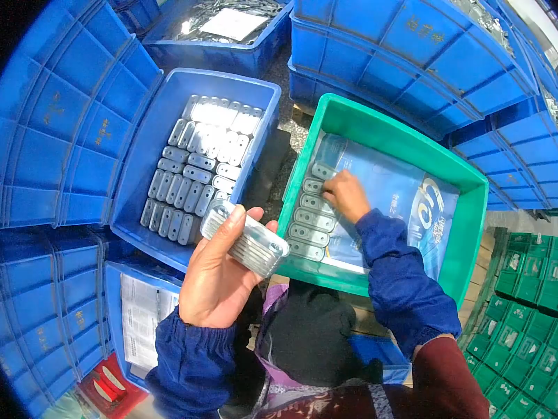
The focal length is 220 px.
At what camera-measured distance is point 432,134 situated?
50.3 centimetres

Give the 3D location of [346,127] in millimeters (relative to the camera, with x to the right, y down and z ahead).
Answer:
(151, -188, 450)

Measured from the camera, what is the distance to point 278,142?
666mm

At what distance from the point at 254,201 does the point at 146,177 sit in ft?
1.262

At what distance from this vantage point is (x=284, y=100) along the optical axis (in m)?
0.822

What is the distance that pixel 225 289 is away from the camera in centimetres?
19.7

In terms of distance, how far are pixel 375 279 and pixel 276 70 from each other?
898mm

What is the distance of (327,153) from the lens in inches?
19.73

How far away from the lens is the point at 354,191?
0.395 m

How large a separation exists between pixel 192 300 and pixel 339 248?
15.63 inches

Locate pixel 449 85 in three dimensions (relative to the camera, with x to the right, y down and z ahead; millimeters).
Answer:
(368, -286, 303)

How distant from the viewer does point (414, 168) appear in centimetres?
47.2

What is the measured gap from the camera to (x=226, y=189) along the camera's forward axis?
0.613 meters

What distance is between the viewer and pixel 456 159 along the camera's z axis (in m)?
0.341

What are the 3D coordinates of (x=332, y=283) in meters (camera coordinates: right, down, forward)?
(0.091, 0.128, 0.350)
